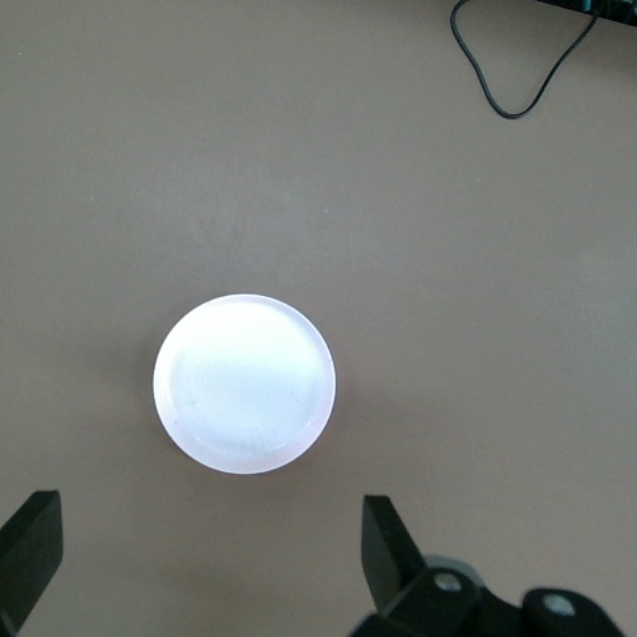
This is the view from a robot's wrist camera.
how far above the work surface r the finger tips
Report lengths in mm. The tips are 376 millimetres up.
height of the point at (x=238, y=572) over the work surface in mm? It's 0 millimetres up.
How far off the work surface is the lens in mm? It's 536 millimetres up.
